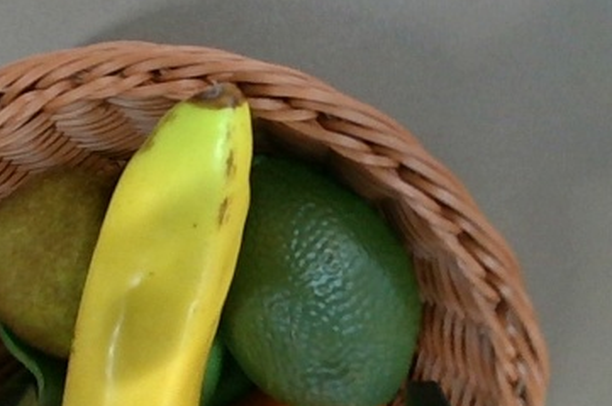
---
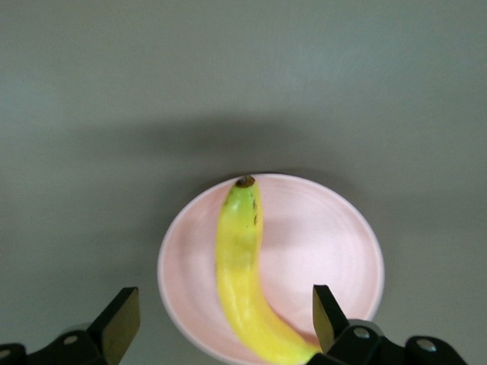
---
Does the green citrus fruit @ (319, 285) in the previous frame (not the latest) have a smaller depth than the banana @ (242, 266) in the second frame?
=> Yes.
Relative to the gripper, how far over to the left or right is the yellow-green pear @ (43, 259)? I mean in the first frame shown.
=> Left: 5.6 cm.
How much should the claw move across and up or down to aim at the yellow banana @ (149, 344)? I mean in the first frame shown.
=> Left: 1.9 cm, up: 1.1 cm.
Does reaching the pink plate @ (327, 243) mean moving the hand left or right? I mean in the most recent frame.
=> Right.
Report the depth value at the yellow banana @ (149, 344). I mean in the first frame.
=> Approximately 17.0 cm.
